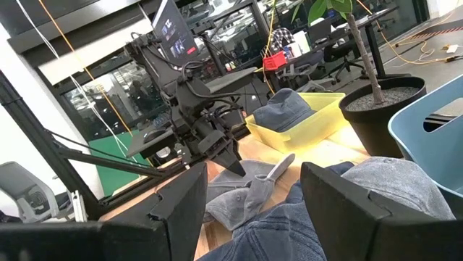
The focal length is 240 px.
<question>From fingertips to the blue bin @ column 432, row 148, what's the distance?</question>
<answer>It measures 26.1 centimetres.</answer>
<question>Does the potted plant appear on the left or right relative to the tool tip?</question>
<answer>Looks like right.</answer>
<question>In gripper-forward terms, how far away is the potted plant from the tips?</question>
<answer>That'd be 22.7 centimetres.</answer>
